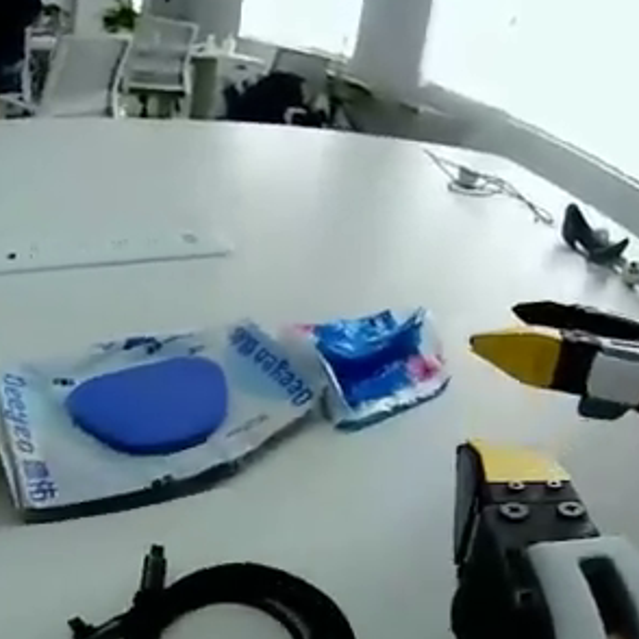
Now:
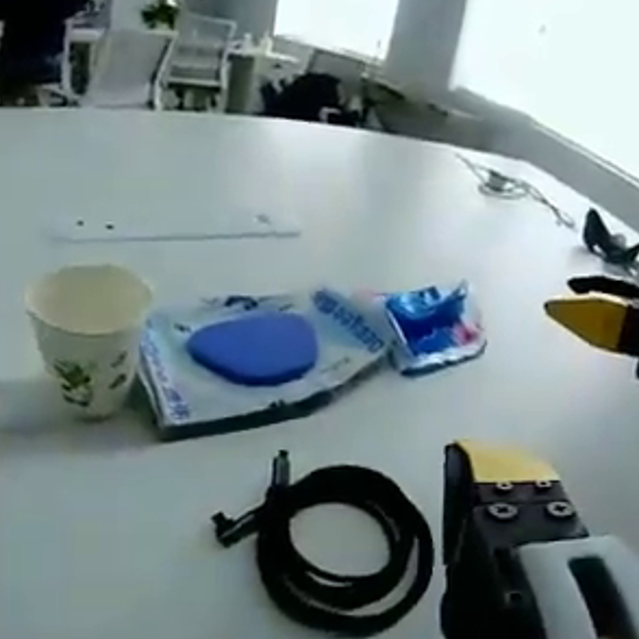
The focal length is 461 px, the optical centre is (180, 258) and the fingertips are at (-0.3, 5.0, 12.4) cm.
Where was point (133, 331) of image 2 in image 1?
out of view
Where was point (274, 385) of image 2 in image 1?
[166, 454]
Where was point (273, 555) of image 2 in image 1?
out of view
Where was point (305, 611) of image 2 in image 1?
out of view
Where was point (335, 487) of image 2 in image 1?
[224, 588]
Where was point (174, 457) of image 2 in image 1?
[39, 542]
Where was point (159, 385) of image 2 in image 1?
[20, 458]
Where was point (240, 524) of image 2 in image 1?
[102, 631]
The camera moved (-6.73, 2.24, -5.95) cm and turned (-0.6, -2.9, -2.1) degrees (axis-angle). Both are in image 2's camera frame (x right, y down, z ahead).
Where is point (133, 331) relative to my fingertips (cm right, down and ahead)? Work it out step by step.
Match in image 1: out of view, so can't triangulate
Depth: about 25.4 cm
Right of the camera = (x - centre x) * depth / focal length = (133 - 180) * 25.4 / 461 = -2.6 cm
Down from the camera = (y - centre y) * depth / focal length = (331 - 258) * 25.4 / 461 = 4.0 cm
From the fingertips = (right, down, depth) - fingertips = (-2.6, 4.0, 25.4) - (-0.3, 5.0, 12.4) = (-2.3, -1.0, 13.0) cm
Would closing now pinch that exact spot? no
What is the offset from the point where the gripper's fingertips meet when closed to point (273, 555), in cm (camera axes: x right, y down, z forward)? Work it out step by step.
Match in image 1: out of view, so can't triangulate
Depth: about 20.2 cm
Right of the camera: about 4.9 cm
Down from the camera: about 15.6 cm
From the fingertips = (right, down, depth) - fingertips = (4.9, 15.6, 20.2) - (-0.3, 5.0, 12.4) = (5.2, 10.6, 7.8) cm
Would closing now pinch that exact spot? no
